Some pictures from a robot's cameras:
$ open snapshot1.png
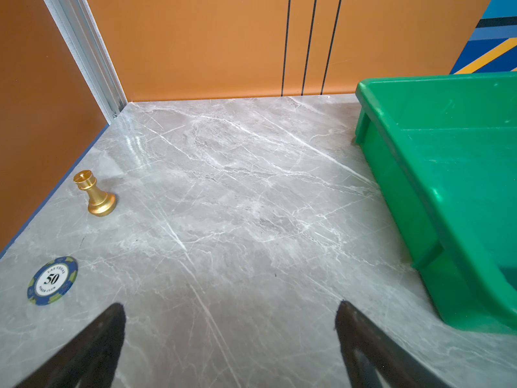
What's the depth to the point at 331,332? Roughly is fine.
6 in
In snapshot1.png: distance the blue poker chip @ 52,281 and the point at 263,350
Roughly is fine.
7 in
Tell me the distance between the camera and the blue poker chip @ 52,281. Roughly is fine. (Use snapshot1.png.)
7 in
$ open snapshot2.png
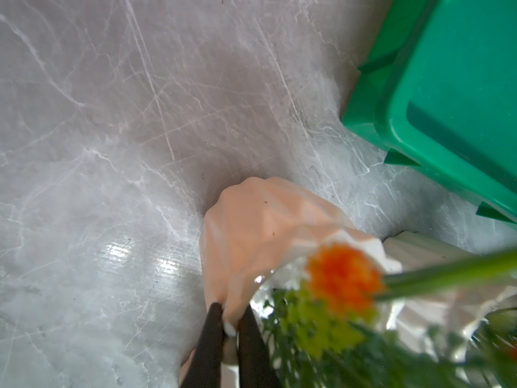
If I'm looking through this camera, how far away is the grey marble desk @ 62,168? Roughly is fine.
5 in
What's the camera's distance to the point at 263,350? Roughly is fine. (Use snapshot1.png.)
6 in
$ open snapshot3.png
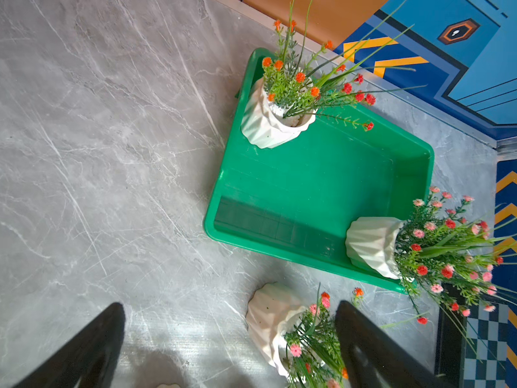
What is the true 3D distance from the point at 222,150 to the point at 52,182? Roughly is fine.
9 in
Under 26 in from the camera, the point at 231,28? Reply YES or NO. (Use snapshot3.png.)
YES
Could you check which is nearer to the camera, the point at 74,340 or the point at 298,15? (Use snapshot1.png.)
the point at 74,340
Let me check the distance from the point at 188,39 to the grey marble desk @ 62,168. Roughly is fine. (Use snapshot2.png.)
5 in
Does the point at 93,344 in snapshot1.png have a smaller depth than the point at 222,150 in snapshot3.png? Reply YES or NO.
YES
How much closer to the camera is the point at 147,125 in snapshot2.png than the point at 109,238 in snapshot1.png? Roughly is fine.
2 in
